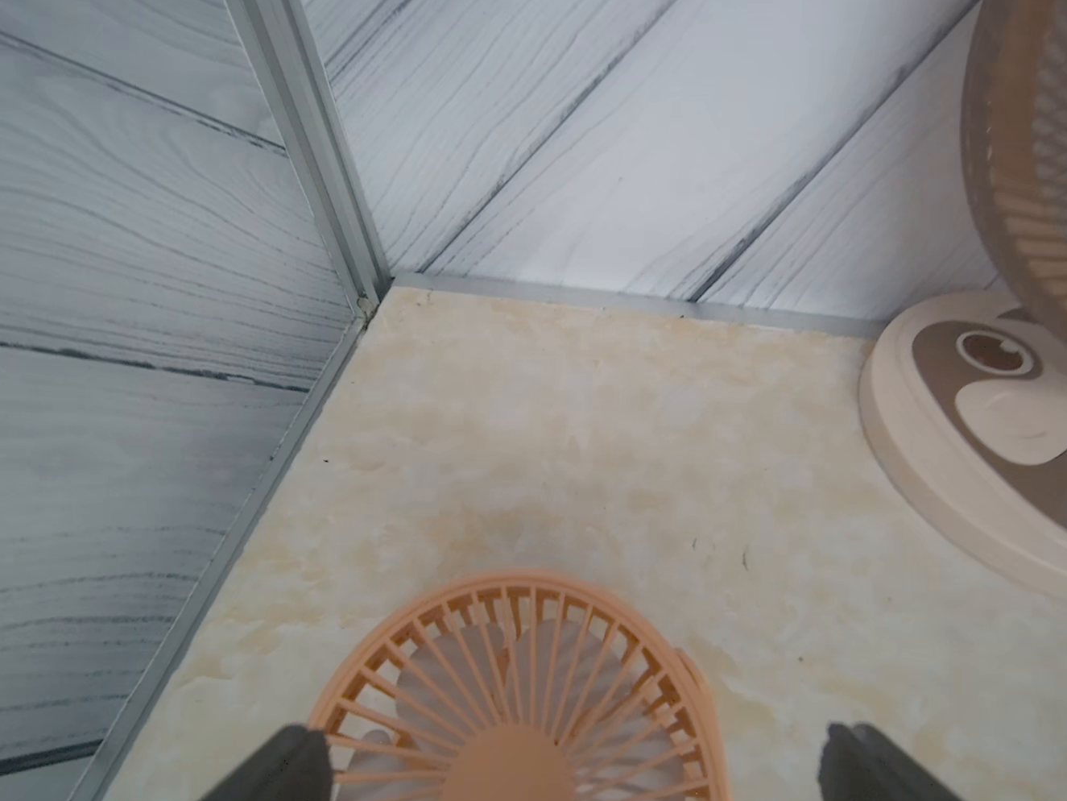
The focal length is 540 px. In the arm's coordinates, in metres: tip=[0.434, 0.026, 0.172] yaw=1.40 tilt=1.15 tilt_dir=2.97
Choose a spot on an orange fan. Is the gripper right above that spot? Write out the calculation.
Orange fan: at (520, 674)
Spot straight below the gripper: (551, 778)
Gap right in the image ~ -0.010 m
Gap up in the image ~ 0.026 m
Image right, in the arm's axes = (cos(yaw), sin(yaw)) = (cos(1.40), sin(1.40)) = (0.170, 0.985)
Image up, in the arm's axes = (-sin(yaw), cos(yaw)) = (-0.985, 0.170)
Move = gap right * image right + gap up * image up = -0.010 * (0.170, 0.985) + 0.026 * (-0.985, 0.170) = (-0.027, -0.005) m
Goal = tip + move = (0.434, 0.026) + (-0.027, -0.005) = (0.407, 0.021) m
Distance to move = sqrt((-0.027)**2 + (-0.005)**2) = 0.027 m
Lined up (within 0.02 m)? 0.027 >= 0.02, so no
